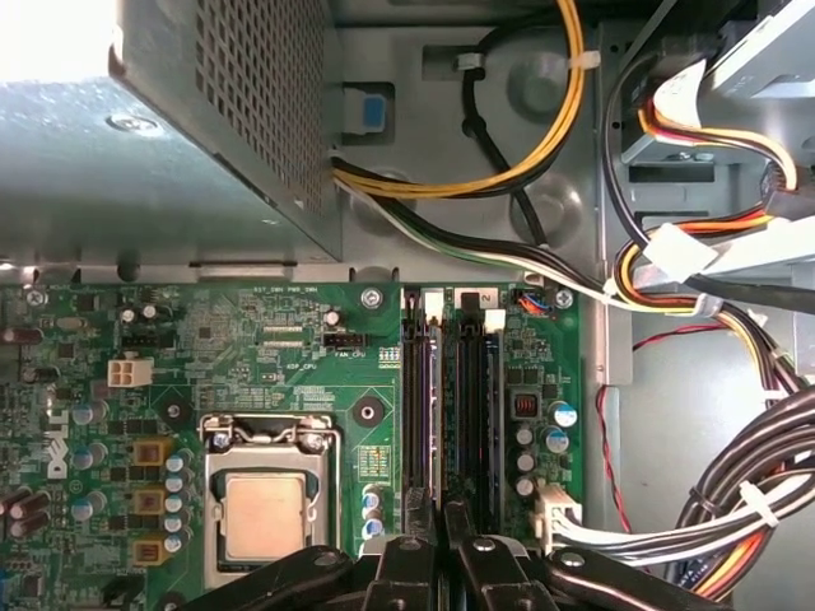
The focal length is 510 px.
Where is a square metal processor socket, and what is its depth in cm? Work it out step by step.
Position in the image: (264, 503)
Opposite edges: (224, 516), (304, 516)
Size in pixels = 304 - 224 = 80 px
Physical size ~ 3.0 cm
Distance from the camera = focal length * physical size / size in pixels = 510 * 3.0 / 80 = 19.1 cm
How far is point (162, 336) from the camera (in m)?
0.194
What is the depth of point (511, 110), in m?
0.204
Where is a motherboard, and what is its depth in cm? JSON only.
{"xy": [199, 432], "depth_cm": 19.1}
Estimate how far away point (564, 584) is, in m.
0.096
